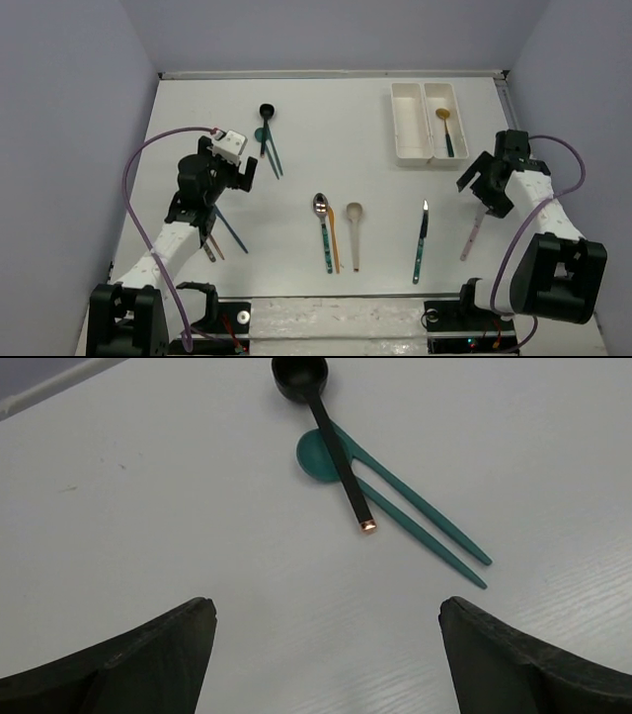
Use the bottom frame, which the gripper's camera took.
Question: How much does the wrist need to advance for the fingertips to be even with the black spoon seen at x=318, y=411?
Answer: about 22.1 centimetres

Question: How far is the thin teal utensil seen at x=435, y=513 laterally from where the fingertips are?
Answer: right 7.2 centimetres

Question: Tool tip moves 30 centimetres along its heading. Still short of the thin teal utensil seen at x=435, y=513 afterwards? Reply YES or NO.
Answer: NO

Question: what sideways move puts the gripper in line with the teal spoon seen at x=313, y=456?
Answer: left 1.5 centimetres

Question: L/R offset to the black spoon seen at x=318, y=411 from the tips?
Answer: left 1.3 centimetres

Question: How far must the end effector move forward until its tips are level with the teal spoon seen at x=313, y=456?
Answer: about 18.6 centimetres

